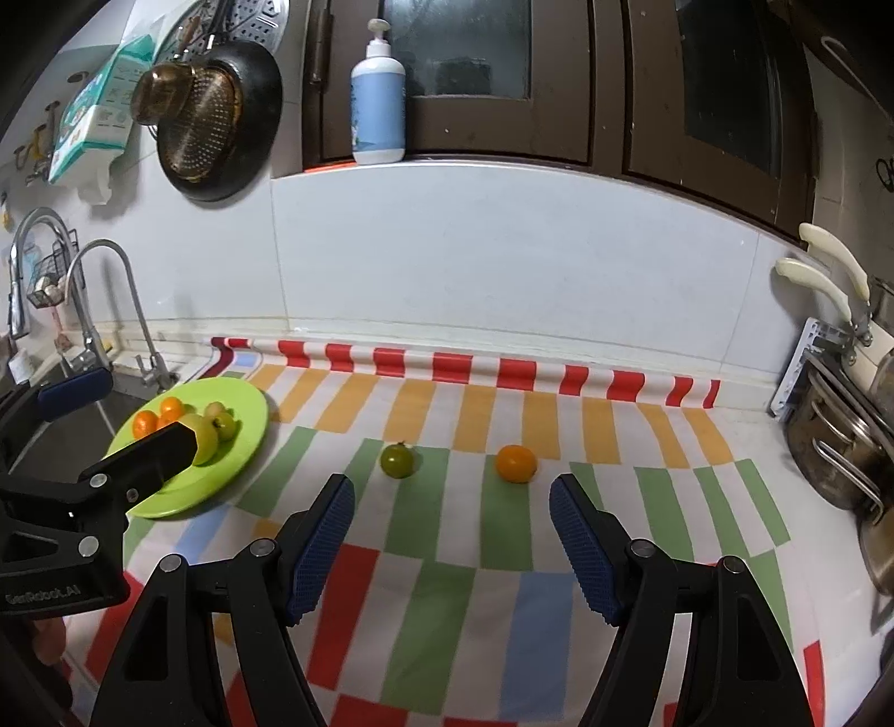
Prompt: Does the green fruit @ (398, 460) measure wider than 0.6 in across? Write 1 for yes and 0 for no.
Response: 1

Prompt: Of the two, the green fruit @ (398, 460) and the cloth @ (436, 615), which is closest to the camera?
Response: The cloth

